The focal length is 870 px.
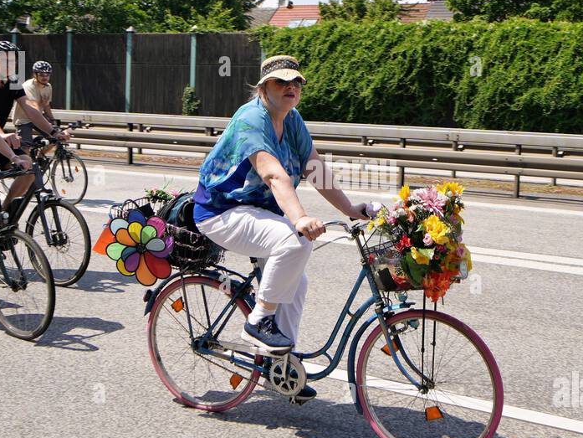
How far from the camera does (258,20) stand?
79944mm

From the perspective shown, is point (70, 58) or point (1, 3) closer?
point (70, 58)

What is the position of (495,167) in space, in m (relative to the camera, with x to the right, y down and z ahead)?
(3.51, -0.89, 14.80)

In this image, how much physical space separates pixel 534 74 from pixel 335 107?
6.33 m

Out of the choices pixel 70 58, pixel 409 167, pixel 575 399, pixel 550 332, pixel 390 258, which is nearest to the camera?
pixel 390 258

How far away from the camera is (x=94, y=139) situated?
797 inches

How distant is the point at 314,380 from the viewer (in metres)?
4.54

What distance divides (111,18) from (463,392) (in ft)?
115

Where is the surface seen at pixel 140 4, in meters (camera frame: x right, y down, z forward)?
(-9.07, -12.97, 53.54)

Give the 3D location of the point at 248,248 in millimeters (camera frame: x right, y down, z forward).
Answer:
(-214, 149, 4464)

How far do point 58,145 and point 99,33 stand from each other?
25.7m

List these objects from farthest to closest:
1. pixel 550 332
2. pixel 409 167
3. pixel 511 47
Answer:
1. pixel 511 47
2. pixel 409 167
3. pixel 550 332

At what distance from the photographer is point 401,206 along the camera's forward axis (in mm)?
4137

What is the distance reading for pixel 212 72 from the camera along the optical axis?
96.6 feet

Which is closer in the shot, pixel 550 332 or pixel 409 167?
pixel 550 332

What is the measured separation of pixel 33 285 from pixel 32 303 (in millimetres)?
125

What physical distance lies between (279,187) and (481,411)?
1.46m

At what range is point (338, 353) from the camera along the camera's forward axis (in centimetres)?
445

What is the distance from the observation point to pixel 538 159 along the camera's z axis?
1429 centimetres

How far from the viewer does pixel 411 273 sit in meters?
4.08

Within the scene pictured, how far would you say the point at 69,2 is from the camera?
36168 mm

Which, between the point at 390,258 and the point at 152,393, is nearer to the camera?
the point at 390,258

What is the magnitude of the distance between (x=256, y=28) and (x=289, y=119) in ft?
83.0
